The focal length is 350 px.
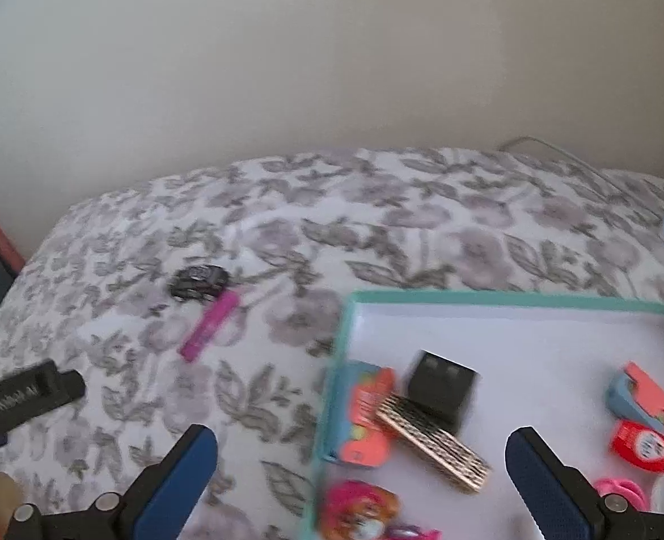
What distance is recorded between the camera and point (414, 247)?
1.066ft

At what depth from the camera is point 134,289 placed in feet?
1.298

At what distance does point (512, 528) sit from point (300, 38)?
57.0cm

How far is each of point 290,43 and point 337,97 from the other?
10.9cm

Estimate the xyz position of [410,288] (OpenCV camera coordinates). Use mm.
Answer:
(68, 15, 297)

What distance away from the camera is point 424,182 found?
1.302 feet

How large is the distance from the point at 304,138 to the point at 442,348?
1.319 ft

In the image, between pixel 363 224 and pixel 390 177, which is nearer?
pixel 363 224

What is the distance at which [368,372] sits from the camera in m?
0.222

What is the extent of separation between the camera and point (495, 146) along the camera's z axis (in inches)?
17.44

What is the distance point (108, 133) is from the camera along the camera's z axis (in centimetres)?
58.8

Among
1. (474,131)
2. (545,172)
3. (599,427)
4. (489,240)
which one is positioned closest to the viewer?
(599,427)

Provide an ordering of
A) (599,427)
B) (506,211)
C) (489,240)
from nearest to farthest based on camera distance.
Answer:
(599,427), (489,240), (506,211)

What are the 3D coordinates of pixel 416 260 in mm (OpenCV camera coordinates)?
(77, -10, 316)

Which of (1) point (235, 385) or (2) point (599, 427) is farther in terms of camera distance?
(1) point (235, 385)

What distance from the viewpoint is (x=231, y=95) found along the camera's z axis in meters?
0.494

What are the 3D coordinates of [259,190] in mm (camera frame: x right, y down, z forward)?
(-100, -110, 466)

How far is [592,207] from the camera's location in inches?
12.55

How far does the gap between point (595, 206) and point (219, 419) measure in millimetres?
451

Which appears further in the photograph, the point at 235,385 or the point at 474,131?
the point at 474,131

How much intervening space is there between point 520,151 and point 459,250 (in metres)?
0.248

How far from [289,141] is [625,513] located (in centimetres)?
57.0

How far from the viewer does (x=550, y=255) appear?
0.938ft
